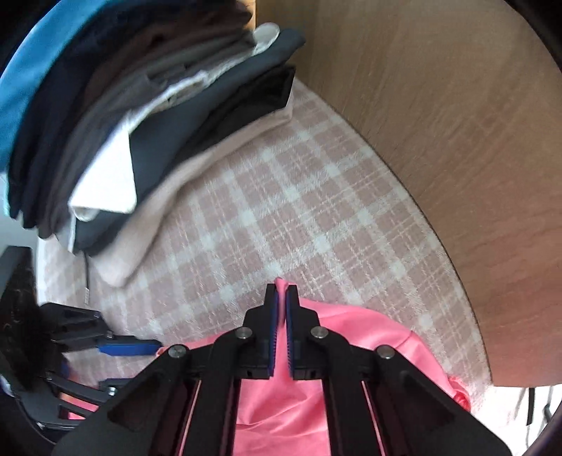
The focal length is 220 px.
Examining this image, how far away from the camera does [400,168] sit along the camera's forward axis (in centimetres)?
13.3

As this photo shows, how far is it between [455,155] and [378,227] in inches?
2.74

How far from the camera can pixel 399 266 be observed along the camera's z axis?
0.12 metres

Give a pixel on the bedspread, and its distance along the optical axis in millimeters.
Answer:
(316, 218), 142 millimeters

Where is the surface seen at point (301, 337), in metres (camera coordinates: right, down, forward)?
(0.007, 0.041, 0.079)

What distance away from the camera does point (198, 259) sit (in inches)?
5.82

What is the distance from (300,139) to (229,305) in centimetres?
13.9

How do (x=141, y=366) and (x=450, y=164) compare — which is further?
(x=141, y=366)

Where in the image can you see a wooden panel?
[456,140]

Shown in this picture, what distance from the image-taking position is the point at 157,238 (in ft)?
0.53

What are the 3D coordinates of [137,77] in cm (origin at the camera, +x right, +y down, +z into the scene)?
(-10.0, -10.8, 9.2)

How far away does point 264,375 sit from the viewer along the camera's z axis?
62 millimetres

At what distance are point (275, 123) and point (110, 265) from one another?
0.662ft

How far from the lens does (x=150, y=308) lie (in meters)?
0.14

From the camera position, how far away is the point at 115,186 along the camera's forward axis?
0.355ft

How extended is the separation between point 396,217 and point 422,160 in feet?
0.14

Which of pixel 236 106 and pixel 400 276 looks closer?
pixel 400 276

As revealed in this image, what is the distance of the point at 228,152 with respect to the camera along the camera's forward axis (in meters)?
0.17

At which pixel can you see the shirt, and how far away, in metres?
[281,413], 0.098 metres
